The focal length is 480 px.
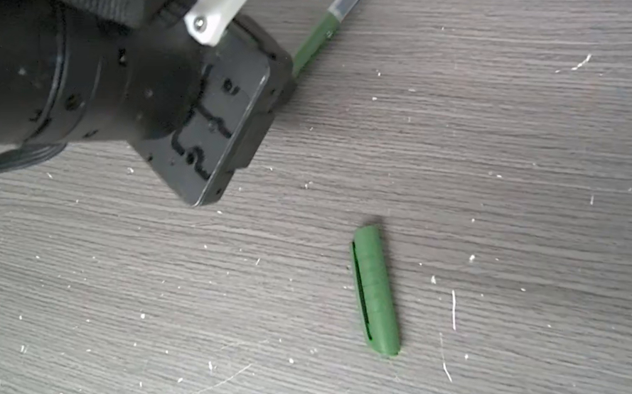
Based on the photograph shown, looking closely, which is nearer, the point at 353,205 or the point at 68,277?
the point at 353,205

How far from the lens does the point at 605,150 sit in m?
0.22

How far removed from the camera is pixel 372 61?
272 mm

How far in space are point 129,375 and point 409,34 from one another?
0.786 ft

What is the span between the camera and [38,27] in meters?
0.13

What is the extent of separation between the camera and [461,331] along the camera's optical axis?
0.754 ft

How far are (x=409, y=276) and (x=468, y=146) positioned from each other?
7.0 centimetres

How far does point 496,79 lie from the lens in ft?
0.81

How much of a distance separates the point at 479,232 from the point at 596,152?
68 mm

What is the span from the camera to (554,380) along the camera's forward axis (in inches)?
8.43

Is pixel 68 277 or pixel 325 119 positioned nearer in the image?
pixel 325 119

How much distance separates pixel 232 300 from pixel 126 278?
0.07m

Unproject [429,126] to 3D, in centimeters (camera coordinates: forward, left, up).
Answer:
(25.4, -6.2, 3.7)

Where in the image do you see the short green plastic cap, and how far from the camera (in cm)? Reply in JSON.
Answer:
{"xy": [375, 289], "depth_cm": 24.1}

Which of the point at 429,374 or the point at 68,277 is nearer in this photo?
the point at 429,374

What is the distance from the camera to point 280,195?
0.27 meters

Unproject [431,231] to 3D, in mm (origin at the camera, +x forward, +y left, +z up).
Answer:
(243, -59, -15)

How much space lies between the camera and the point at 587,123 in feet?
0.75
